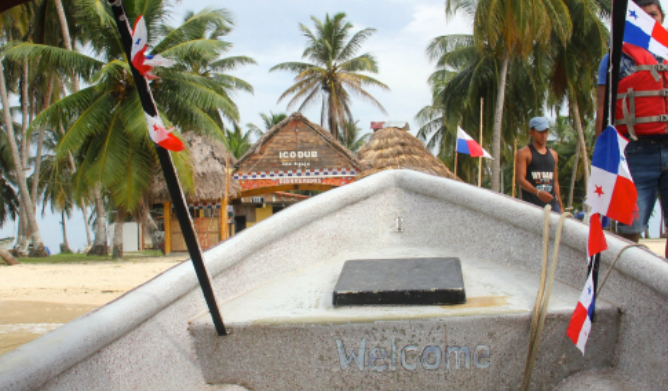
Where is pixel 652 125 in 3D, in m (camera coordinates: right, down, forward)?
(1.39, -0.30, 2.50)

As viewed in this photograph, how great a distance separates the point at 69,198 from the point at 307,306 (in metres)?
35.1

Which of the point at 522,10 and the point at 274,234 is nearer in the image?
the point at 274,234

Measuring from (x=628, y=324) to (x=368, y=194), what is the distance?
1566 mm

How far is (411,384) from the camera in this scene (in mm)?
1804

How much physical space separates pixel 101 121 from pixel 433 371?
15913mm

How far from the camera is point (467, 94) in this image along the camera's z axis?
26019 millimetres

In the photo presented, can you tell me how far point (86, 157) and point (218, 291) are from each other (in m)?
15.2

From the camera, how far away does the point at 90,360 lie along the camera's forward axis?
4.97 ft

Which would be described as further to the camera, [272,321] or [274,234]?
[274,234]

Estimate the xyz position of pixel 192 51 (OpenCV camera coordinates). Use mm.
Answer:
(-3937, -3999, 16210)

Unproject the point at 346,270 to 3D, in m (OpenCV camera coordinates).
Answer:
(0.05, 0.30, 2.35)

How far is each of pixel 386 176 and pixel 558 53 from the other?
23.3m

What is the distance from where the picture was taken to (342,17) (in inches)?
1192

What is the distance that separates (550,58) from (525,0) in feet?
16.1

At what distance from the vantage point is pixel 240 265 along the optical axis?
95.2 inches

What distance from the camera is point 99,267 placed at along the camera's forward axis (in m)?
14.5

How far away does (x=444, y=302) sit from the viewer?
1.94 m

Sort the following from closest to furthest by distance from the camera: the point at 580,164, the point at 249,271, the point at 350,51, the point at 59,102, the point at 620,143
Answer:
the point at 620,143, the point at 249,271, the point at 59,102, the point at 350,51, the point at 580,164

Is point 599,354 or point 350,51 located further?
point 350,51

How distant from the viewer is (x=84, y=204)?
17.9m

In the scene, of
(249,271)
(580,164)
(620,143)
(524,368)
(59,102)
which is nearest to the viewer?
(620,143)

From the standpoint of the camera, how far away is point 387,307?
6.37ft
